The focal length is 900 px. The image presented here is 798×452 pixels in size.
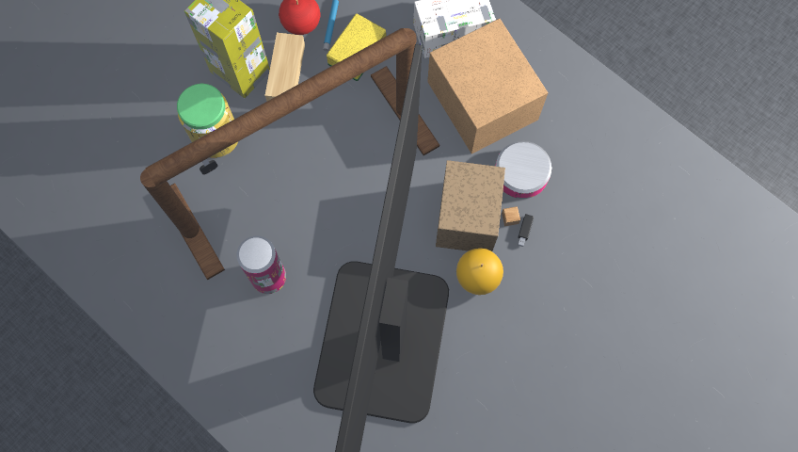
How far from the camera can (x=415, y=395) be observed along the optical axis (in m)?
1.29

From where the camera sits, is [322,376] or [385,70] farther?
[385,70]

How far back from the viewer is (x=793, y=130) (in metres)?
2.34

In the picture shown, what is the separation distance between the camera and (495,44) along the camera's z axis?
4.463 ft

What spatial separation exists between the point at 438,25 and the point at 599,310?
0.50 meters

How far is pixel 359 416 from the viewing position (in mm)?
1003

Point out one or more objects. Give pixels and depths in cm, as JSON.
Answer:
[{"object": "jar", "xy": [203, 113], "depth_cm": 130.0}, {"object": "box", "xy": [470, 206], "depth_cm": 128.8}]

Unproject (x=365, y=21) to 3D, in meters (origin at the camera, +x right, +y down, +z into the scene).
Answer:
(-0.054, -0.328, 1.446)

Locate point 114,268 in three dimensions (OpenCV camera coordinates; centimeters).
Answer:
(-42.9, 6.5, 135.8)

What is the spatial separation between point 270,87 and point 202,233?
252 mm

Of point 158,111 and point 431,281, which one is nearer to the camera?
point 431,281

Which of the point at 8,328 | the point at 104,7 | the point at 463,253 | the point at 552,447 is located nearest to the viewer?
the point at 552,447

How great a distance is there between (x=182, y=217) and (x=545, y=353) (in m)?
0.56

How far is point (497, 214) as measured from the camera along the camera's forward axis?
1285mm

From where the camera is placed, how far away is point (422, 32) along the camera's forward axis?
1418mm

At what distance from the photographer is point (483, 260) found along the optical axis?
1299 millimetres

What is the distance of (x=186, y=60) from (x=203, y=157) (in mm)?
371

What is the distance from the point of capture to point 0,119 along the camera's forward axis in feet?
4.69
